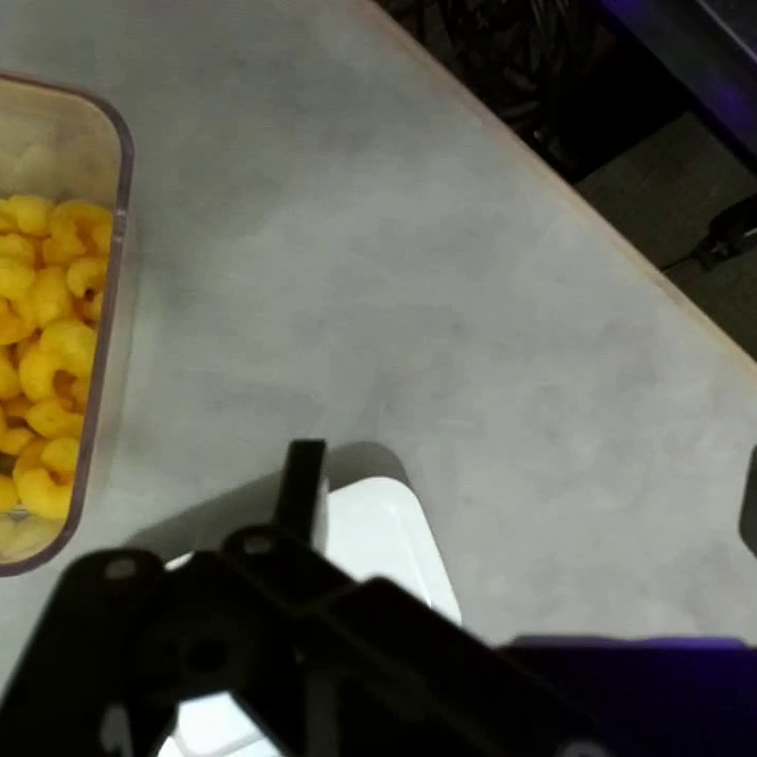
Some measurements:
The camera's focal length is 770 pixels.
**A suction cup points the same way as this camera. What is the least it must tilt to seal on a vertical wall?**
Around 76 deg.

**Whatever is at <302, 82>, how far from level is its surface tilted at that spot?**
Around 0 deg.

